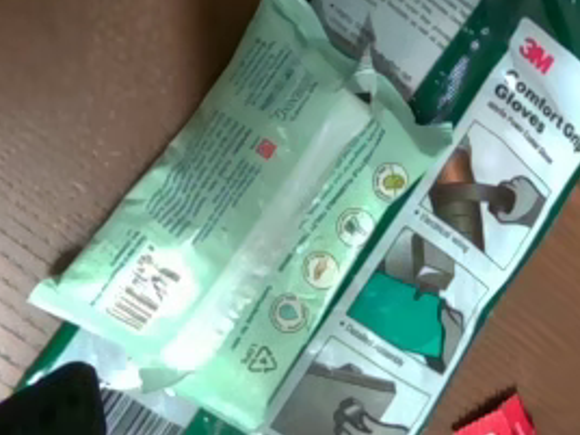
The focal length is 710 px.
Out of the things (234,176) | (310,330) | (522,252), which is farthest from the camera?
(522,252)

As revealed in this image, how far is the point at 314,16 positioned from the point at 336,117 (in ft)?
0.121

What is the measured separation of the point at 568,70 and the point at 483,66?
0.128 ft

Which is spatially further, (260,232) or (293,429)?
(293,429)

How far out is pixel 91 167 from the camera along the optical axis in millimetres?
245

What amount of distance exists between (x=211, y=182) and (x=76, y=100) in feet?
0.190

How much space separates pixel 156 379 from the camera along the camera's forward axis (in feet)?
0.783

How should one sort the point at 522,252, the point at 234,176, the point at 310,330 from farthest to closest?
the point at 522,252 → the point at 310,330 → the point at 234,176

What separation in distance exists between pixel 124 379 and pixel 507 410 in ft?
0.511

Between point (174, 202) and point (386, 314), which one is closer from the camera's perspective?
point (174, 202)

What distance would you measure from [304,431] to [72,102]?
0.139m

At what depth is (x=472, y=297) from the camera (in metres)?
0.270

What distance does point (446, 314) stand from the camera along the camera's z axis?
0.265 metres

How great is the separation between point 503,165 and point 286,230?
0.092 meters

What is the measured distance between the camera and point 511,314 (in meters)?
0.290

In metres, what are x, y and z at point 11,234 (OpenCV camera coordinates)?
(-0.090, 0.005, 0.243)

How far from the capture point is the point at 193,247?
0.222m

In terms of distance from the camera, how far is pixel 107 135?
244mm

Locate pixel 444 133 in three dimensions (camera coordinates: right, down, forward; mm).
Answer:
(55, -30, 245)

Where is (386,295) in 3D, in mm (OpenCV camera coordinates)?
(36, 28, 257)

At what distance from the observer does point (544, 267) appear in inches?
11.44

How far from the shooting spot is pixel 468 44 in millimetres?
253
